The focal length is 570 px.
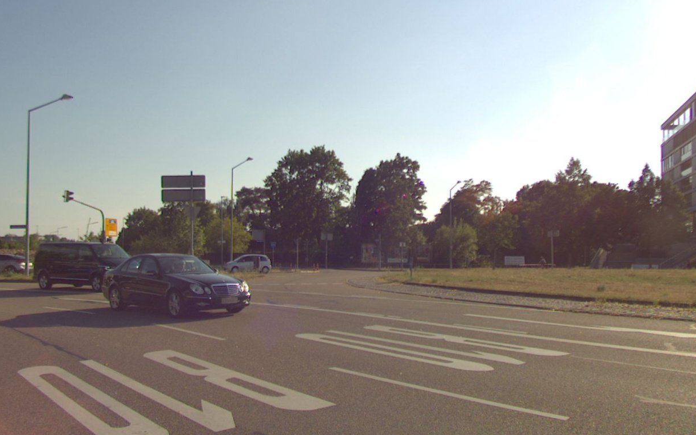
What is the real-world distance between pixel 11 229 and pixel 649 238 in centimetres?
6299

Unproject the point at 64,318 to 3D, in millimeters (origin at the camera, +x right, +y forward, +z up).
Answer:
(-6731, 13172, -2326)

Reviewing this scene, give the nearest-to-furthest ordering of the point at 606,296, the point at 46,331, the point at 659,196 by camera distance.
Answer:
the point at 46,331 < the point at 606,296 < the point at 659,196

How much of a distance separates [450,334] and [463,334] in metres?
0.30

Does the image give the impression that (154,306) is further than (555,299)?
No

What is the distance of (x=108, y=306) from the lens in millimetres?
14593

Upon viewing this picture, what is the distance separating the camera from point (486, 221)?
230 ft

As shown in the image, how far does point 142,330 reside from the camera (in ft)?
35.5

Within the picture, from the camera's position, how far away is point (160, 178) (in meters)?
25.8

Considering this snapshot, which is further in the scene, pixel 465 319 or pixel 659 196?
pixel 659 196

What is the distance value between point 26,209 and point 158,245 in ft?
77.1

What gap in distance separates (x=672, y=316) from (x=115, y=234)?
4530cm

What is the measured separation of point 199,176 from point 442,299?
13.8 meters

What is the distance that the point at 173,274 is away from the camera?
1497cm

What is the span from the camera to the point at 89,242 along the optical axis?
53561 mm

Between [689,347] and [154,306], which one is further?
[154,306]

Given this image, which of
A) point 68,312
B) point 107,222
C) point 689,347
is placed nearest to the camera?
point 689,347

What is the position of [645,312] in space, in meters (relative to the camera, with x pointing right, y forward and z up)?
(6.53, 12.84, -2.04)

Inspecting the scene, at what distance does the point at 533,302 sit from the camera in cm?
1565

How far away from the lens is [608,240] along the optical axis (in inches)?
2624

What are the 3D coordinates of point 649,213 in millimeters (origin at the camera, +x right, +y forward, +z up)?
(34558, 67512, 413)

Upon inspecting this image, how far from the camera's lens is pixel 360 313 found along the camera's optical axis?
44.9 ft

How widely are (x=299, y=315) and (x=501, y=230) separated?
58492 millimetres
